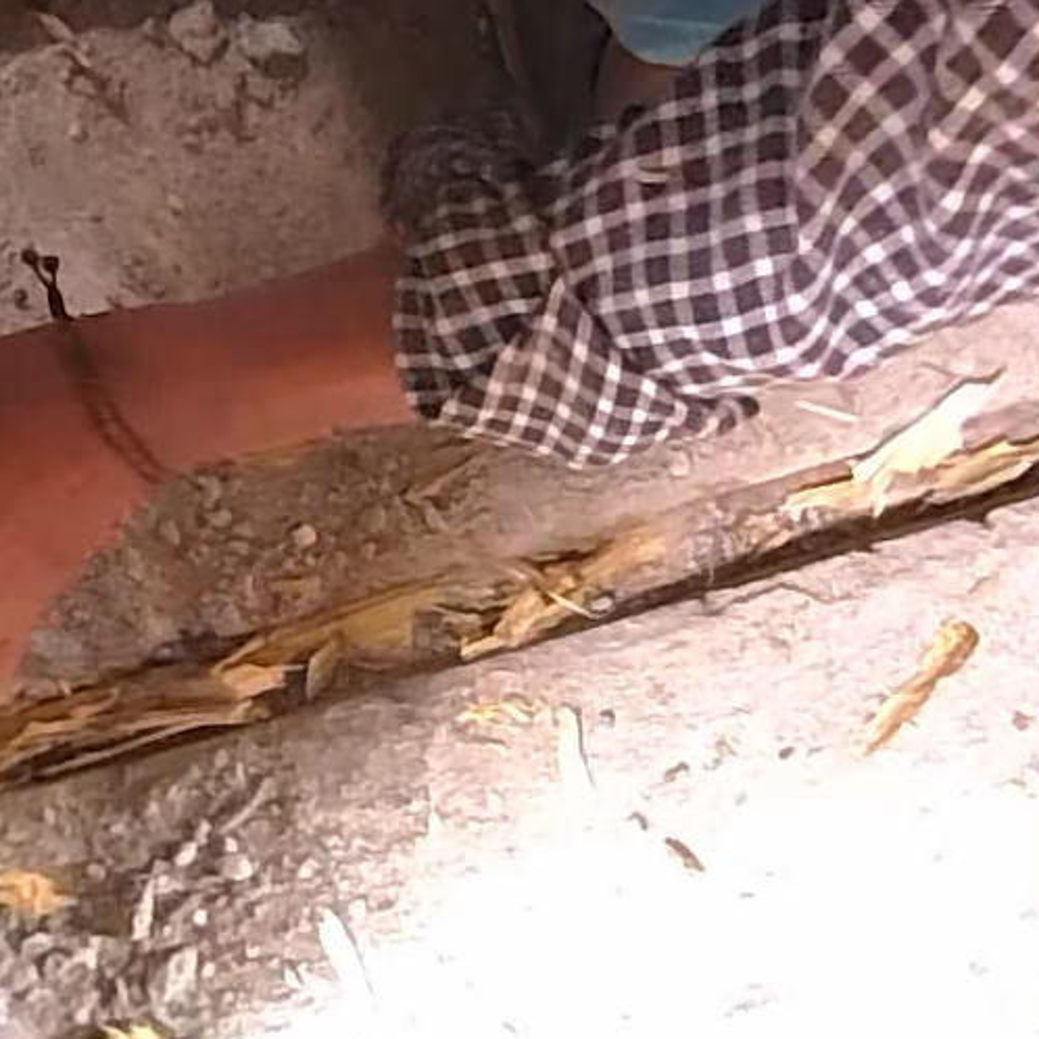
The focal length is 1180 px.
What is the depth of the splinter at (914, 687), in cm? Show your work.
Edges: (970, 623), (869, 753)
Real size ~ 6.2 cm
Size in pixels = sqrt((970 - 869)**2 + (753 - 623)**2) = 165 px
Distance from the camera = focal length * real size / size in pixels = 1180 * 6.2 / 165 = 44.3 cm
